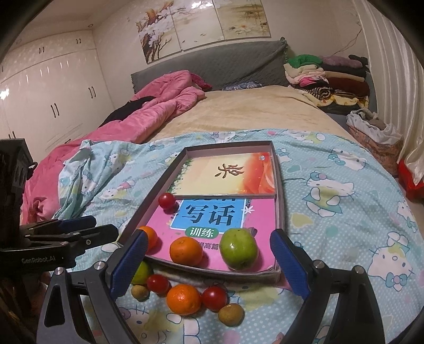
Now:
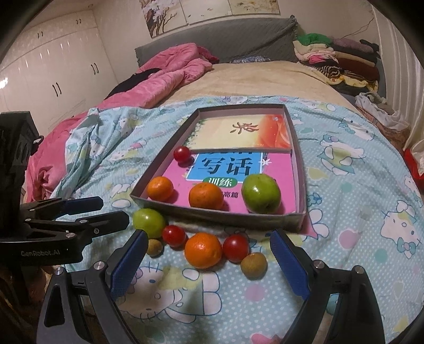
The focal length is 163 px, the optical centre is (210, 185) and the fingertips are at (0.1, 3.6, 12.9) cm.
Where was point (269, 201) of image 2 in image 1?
[244, 260]
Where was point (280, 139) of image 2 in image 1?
[265, 183]
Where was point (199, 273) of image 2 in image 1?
[181, 318]
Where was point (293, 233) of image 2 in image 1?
[270, 286]
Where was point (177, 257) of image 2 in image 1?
[161, 303]
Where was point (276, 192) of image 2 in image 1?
[252, 250]
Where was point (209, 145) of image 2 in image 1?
[193, 191]
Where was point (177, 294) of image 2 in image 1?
[162, 335]
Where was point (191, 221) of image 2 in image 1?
[173, 271]
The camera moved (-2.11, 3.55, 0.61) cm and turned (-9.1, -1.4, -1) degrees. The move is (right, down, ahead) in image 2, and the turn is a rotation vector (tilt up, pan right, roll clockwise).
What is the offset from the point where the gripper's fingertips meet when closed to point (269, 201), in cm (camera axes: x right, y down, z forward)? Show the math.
Match in image 1: (244, 260)
Lens distortion: too large to triangulate
Estimated depth ≈ 15.5 cm
Right of the camera ≈ 5.9 cm
Down from the camera ≈ 1.6 cm
Offset = (right, down, depth) − fingertips = (5.9, 1.6, 15.5) − (0.1, 3.6, 12.9) = (5.8, -2.0, 2.6) cm
Between the fingers? no
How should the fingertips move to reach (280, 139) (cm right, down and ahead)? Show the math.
Match in image 1: (265, 183)
Lens distortion: too large to triangulate
Estimated depth ≈ 25.7 cm
Right of the camera ≈ 12.2 cm
Down from the camera ≈ -8.0 cm
Offset = (right, down, depth) − fingertips = (12.2, -8.0, 25.7) − (0.1, 3.6, 12.9) = (12.1, -11.6, 12.8) cm
Between the fingers? no
